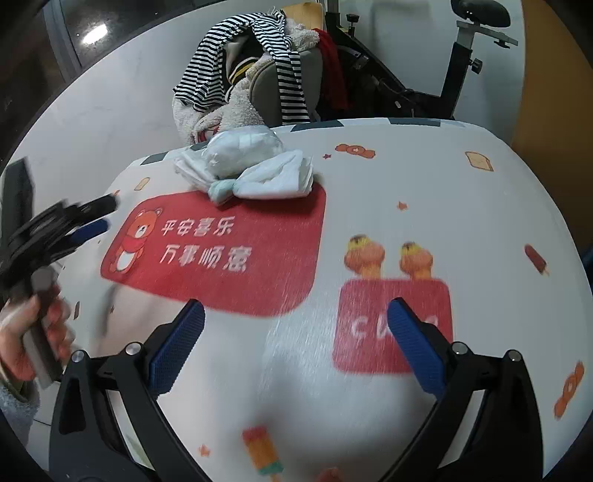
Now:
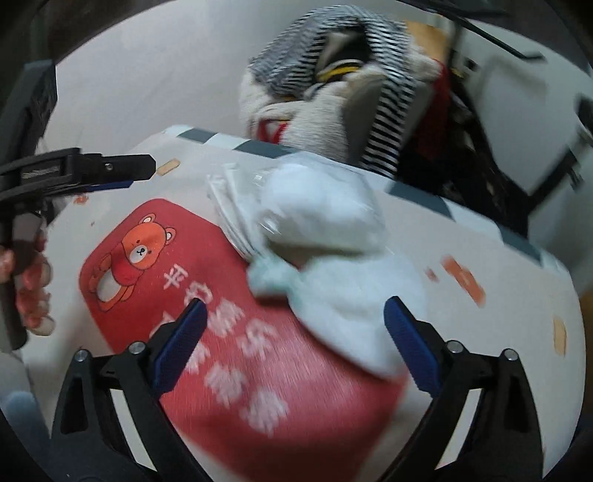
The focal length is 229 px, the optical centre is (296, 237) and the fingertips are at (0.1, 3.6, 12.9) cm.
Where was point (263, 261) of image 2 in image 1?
[215, 182]
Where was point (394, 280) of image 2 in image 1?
[286, 156]
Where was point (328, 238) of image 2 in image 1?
[248, 157]
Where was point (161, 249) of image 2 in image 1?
[155, 220]
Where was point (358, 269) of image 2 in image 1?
[266, 161]
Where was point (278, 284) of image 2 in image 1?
[225, 188]
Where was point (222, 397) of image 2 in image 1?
[210, 264]
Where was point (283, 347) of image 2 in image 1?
[240, 220]
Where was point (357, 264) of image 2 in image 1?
[266, 160]
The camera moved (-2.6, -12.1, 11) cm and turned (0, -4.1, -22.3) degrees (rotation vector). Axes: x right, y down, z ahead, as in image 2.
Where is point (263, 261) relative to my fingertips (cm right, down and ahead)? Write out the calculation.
Same point in image 1: (215, 182)
Lens distortion: too large to triangulate
Estimated depth ≈ 17.4 cm
Right of the camera = (x - centre x) * depth / focal length = (263 - 296) * 17.4 / 229 = -2.5 cm
Down from the camera = (y - centre y) * depth / focal length = (261 - 237) * 17.4 / 229 = 1.8 cm
From the fingertips = (right, down, depth) - fingertips = (-2.5, 1.8, 17.4) - (0.1, 3.6, 12.9) = (-2.6, -1.8, 4.5) cm
Between the fingers? no
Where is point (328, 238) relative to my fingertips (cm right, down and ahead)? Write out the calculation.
Same point in image 1: (248, 157)
Lens distortion: too large to triangulate
Estimated depth ≈ 17.4 cm
Right of the camera = (x - centre x) * depth / focal length = (328 - 296) * 17.4 / 229 = 2.4 cm
Down from the camera = (y - centre y) * depth / focal length = (238 - 237) * 17.4 / 229 = 0.1 cm
From the fingertips = (right, down, depth) - fingertips = (2.4, 0.1, 17.4) - (0.1, 3.6, 12.9) = (2.3, -3.5, 4.5) cm
Between the fingers? no
